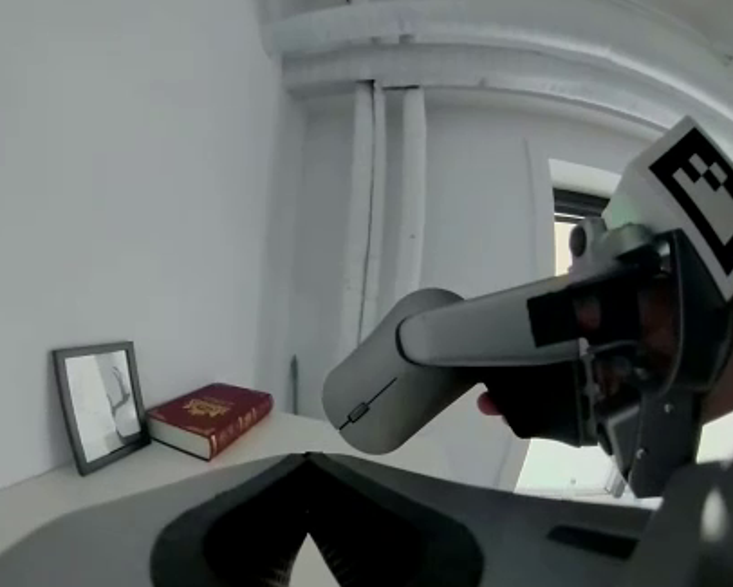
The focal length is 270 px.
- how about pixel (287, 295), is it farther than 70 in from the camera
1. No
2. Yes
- 1. No
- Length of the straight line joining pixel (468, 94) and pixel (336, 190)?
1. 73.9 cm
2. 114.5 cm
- 1. 73.9 cm
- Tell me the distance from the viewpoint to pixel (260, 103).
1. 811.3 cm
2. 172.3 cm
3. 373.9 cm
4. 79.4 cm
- 4. 79.4 cm
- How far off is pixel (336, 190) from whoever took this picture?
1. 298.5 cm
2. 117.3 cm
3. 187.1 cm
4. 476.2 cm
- 2. 117.3 cm
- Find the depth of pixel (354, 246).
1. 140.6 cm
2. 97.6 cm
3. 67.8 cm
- 2. 97.6 cm
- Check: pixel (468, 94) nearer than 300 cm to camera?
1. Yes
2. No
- 1. Yes
